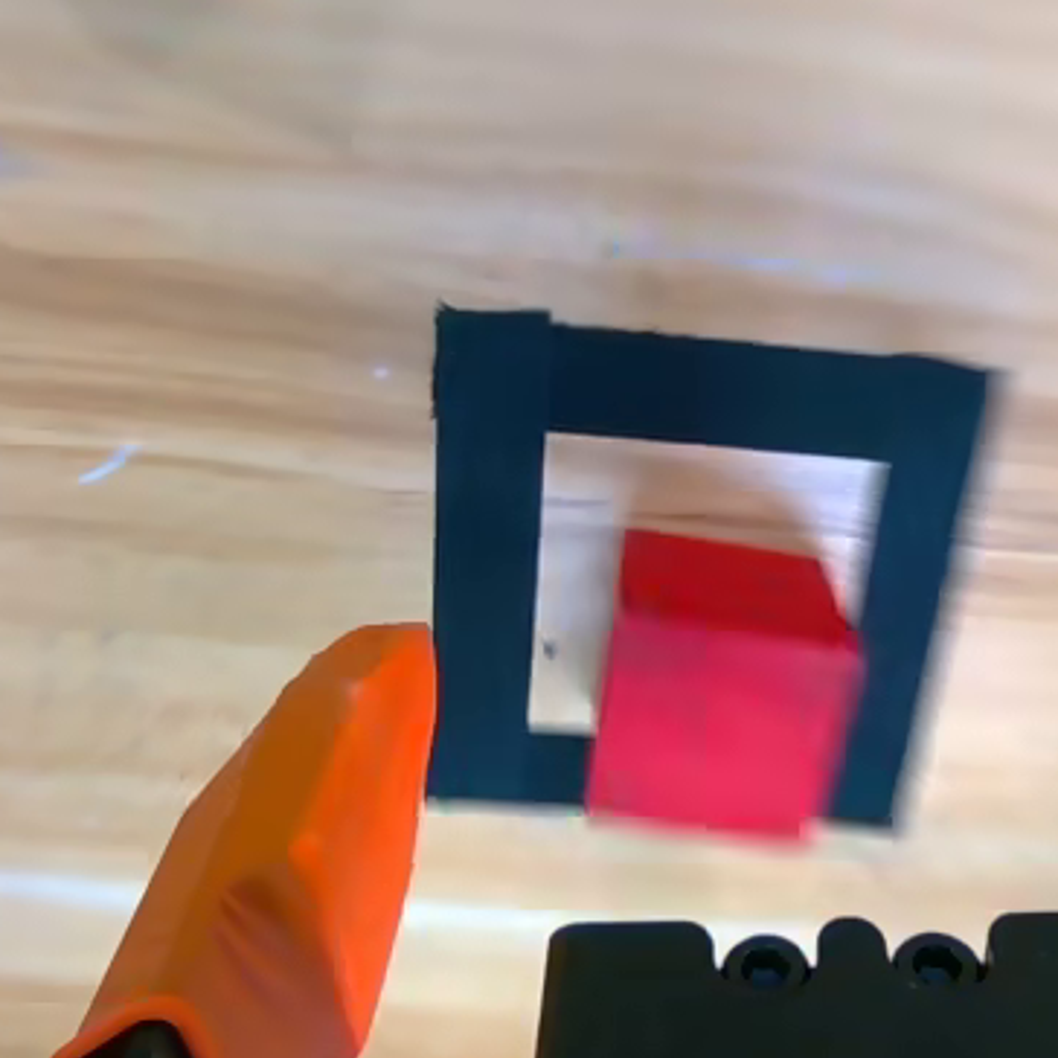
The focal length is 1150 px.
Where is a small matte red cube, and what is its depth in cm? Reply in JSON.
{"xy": [736, 655], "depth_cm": 18.5}
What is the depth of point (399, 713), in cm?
12.8
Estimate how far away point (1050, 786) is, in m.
0.25
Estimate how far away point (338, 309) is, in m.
0.20
